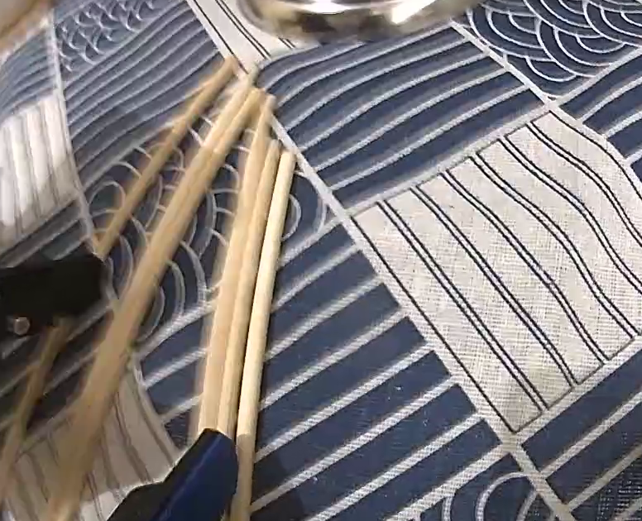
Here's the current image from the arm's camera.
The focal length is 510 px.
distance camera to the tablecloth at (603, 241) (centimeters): 12.0
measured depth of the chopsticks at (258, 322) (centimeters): 13.3
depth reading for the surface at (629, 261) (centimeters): 11.6
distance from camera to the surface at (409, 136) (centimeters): 14.8
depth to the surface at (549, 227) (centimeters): 12.6
